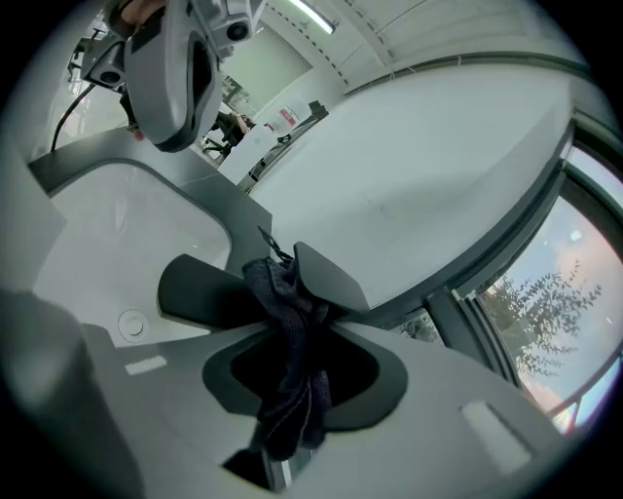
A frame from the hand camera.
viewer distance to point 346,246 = 268 mm.
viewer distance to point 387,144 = 370 mm.
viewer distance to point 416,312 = 396 mm.
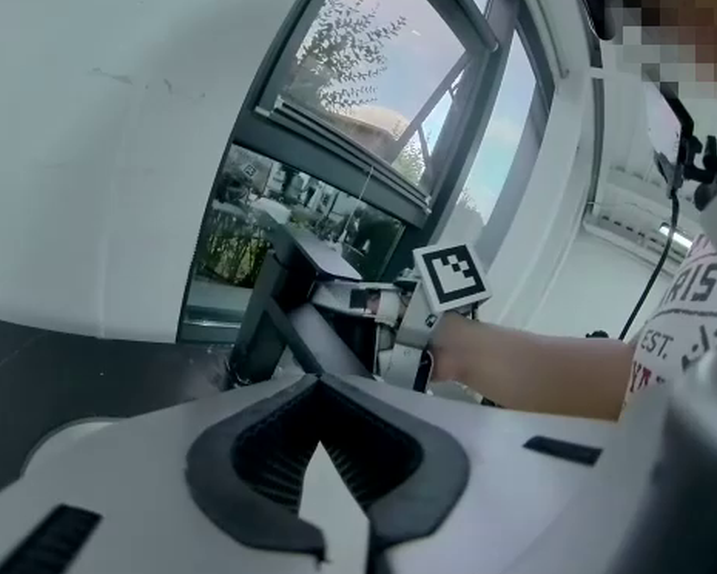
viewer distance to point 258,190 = 562 mm.
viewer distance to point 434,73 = 633 mm.
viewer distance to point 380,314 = 233 mm.
